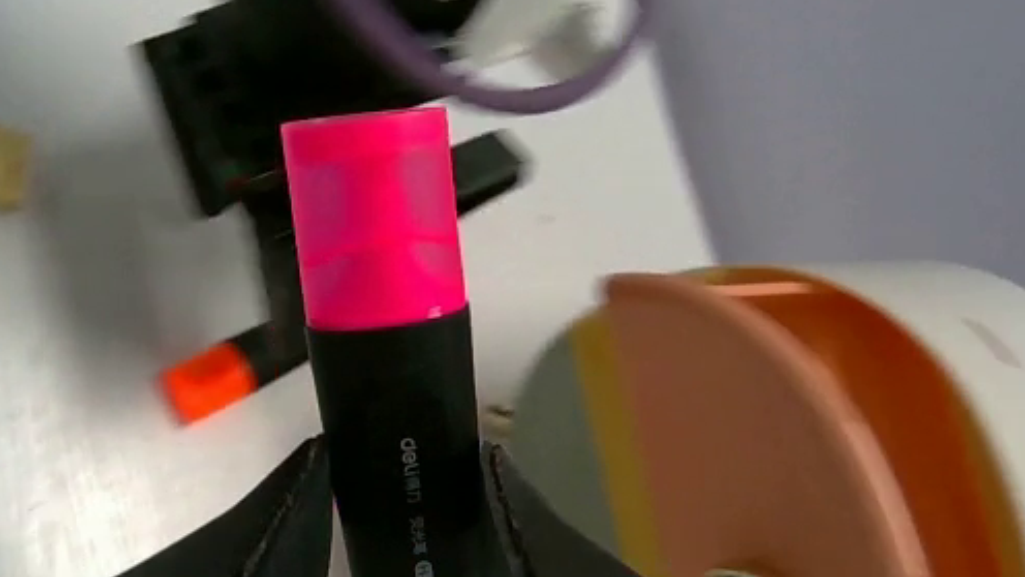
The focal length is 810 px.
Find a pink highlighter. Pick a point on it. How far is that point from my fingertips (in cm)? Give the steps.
Where the fingertips would meet: pixel (406, 462), depth ≈ 14.9 cm
Pink highlighter: pixel (368, 174), depth ≈ 12.2 cm
Ahead = object depth − fingertip depth = 12.2 − 14.9 = -2.7 cm
Right of the fingertips ≈ -0.5 cm
Down from the fingertips ≈ -4.6 cm
Total distance = √(ahead² + right² + down²) = √((-2.7)² + (-0.5)² + (-4.6)²) = 5.4 cm
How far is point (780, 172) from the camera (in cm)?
61.0
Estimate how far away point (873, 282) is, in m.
0.32
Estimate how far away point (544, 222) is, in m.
0.53
